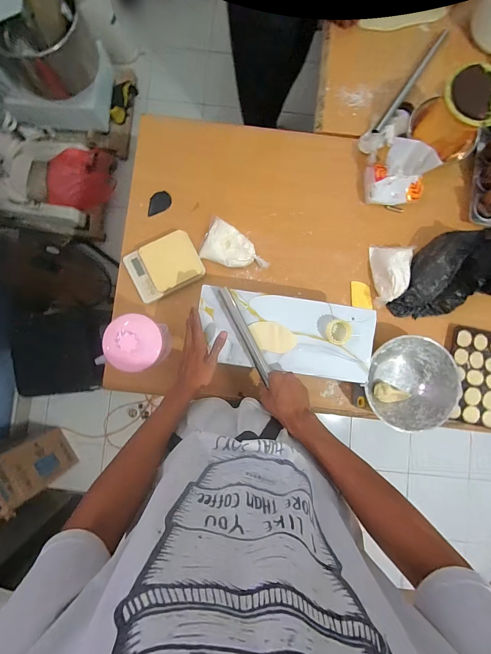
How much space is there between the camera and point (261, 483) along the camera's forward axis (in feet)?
1.25

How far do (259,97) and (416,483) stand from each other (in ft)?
6.14

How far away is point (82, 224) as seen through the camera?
1.48 m

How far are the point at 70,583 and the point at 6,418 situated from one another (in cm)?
138.7

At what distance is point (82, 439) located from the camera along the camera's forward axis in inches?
60.38

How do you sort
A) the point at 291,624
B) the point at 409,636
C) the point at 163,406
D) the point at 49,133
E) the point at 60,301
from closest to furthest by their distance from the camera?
the point at 291,624 < the point at 409,636 < the point at 163,406 < the point at 60,301 < the point at 49,133

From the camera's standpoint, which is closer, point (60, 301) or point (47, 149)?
point (60, 301)

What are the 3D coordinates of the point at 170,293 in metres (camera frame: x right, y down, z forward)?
(-0.193, -0.086, 0.766)

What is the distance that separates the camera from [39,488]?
1.24 m

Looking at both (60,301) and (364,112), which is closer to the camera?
(364,112)

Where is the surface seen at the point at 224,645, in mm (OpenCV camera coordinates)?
(-13, 204, 190)

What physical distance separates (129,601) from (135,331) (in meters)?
0.46

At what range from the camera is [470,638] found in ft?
0.84

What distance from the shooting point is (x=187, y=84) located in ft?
5.67

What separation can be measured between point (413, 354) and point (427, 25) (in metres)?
0.91

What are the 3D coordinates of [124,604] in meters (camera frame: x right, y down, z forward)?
(-0.083, 0.192, 0.205)

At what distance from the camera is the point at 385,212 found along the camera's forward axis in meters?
0.78

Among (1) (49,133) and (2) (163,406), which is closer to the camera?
(2) (163,406)

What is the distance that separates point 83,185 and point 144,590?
1611 millimetres

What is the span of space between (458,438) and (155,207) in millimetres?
1687

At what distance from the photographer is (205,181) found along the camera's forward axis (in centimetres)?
82.3

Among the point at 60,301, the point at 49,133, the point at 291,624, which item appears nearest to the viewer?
the point at 291,624

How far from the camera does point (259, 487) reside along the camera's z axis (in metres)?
0.38
